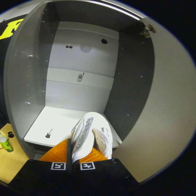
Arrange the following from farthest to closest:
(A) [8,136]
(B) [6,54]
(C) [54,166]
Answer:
1. (A) [8,136]
2. (B) [6,54]
3. (C) [54,166]

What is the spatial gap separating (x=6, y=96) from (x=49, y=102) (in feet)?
1.102

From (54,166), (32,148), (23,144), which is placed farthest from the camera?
(32,148)

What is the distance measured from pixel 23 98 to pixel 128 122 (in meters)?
0.343

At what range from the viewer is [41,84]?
0.321 meters

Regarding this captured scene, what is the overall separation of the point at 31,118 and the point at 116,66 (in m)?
0.483

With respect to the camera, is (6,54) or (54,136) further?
(54,136)

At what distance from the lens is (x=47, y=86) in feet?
1.298

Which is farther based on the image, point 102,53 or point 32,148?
point 102,53

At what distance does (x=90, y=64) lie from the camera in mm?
417

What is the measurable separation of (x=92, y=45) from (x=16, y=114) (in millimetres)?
466

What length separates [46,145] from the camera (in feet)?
0.624

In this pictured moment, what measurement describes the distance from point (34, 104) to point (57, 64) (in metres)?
0.249

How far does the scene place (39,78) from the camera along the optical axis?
10.84 inches

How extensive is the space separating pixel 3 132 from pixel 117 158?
30.36 inches

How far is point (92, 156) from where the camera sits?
8.2 cm

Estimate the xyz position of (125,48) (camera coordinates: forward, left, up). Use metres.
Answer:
(0.356, -0.152, 0.268)

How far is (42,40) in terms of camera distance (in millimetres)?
197

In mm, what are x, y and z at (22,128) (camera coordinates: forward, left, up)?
(168, 204, -100)

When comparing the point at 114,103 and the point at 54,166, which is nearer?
the point at 54,166

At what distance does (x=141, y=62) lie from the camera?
25.9cm

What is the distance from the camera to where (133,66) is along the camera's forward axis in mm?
311

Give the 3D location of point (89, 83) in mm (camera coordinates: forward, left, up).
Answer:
(448, 40, 82)
